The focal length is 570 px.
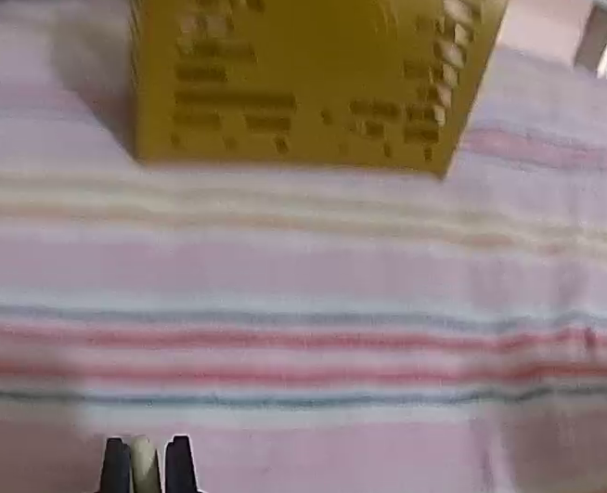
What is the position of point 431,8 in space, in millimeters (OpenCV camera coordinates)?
(57, -97, 219)

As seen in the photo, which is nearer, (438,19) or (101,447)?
(101,447)

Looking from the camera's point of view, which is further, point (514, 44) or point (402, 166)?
point (514, 44)

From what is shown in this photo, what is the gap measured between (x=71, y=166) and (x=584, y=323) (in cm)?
22.6

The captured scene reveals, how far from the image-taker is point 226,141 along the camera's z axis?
23.9 centimetres

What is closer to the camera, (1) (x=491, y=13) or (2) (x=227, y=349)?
(2) (x=227, y=349)

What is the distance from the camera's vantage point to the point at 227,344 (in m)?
0.176

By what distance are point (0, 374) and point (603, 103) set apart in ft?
1.529

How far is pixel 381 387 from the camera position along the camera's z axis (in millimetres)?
179

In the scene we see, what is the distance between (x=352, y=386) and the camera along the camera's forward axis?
6.93 inches

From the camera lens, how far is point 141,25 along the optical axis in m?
0.194

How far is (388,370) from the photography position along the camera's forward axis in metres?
0.184

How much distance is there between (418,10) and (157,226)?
0.137 meters

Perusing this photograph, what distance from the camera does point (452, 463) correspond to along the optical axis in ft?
0.540

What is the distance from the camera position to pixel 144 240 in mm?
199

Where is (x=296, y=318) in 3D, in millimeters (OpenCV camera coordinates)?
(-2, 24, 190)

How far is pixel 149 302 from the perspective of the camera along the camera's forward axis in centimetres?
18.0

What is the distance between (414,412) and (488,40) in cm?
16.3

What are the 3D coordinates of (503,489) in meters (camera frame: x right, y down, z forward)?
(0.067, 0.072, 0.162)

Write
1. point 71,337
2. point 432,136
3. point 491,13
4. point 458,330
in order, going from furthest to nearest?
point 432,136
point 491,13
point 458,330
point 71,337

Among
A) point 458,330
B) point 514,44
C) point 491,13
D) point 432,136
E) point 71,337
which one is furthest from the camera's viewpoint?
point 514,44

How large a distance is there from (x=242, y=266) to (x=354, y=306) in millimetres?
42

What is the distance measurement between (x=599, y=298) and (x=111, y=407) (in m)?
0.215
